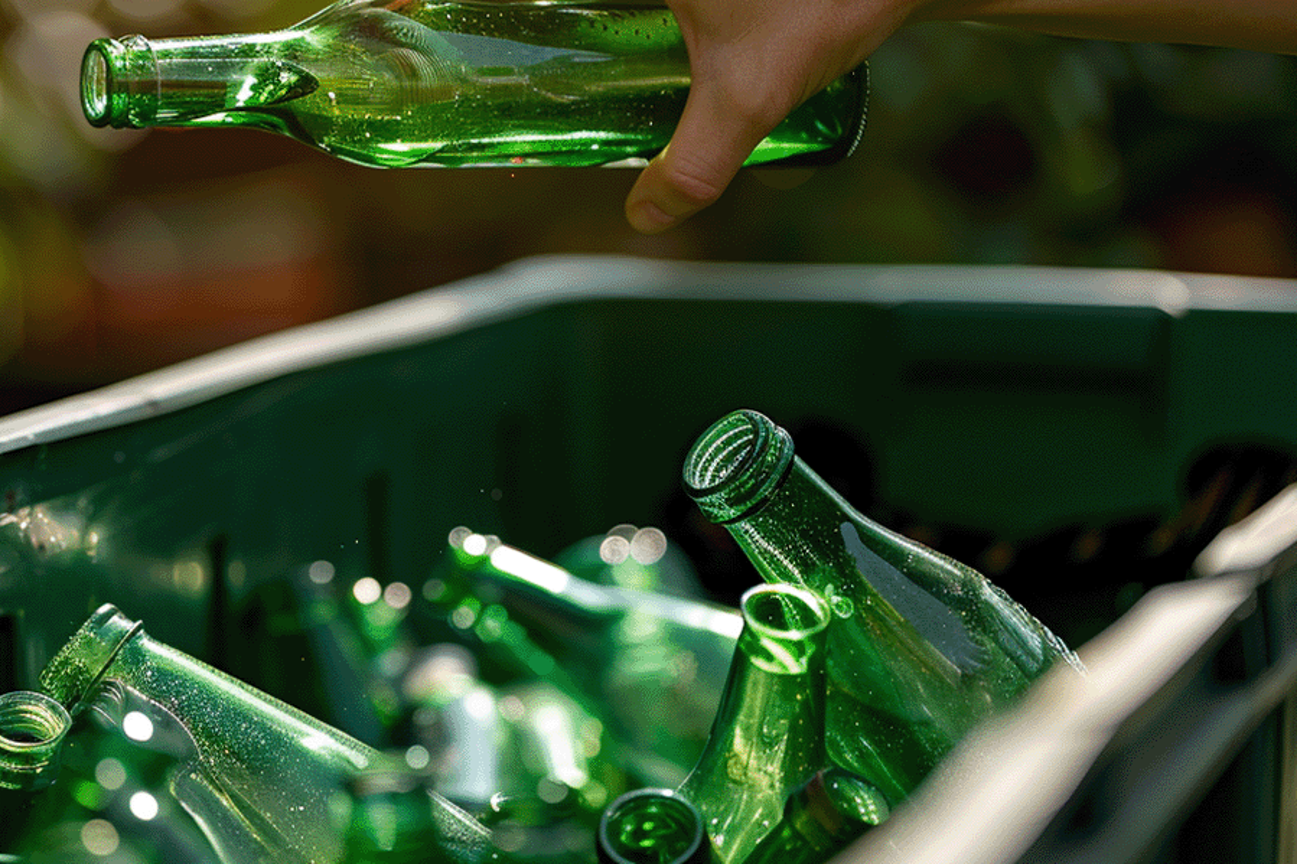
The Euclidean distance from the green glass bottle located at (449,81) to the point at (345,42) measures 3.4 centimeters.
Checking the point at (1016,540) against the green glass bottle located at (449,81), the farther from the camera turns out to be the point at (1016,540).
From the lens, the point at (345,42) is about 75.1 centimeters away.
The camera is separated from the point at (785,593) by 69.5 centimeters.
